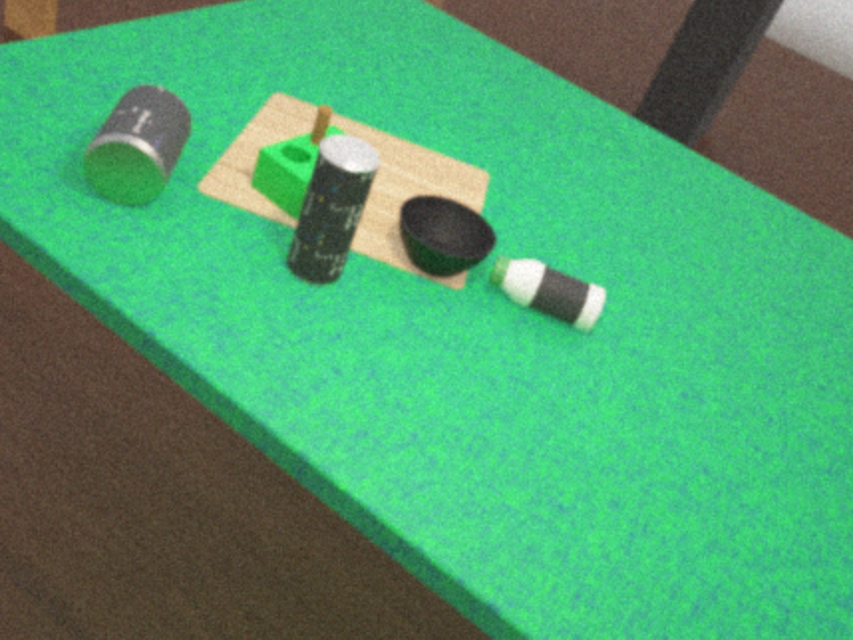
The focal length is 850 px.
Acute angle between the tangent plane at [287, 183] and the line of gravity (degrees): 1
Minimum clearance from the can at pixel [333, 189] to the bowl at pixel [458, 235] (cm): 6
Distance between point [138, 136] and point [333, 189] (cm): 18
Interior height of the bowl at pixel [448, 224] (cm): 4
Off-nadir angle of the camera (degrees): 52
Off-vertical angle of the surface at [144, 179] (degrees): 0
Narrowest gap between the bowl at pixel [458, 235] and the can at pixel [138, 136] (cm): 22
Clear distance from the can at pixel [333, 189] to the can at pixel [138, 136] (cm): 12
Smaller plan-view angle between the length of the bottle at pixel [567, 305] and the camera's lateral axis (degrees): 13
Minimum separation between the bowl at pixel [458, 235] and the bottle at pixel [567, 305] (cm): 1
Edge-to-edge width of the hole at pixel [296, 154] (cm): 3
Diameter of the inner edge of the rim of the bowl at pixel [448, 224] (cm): 10
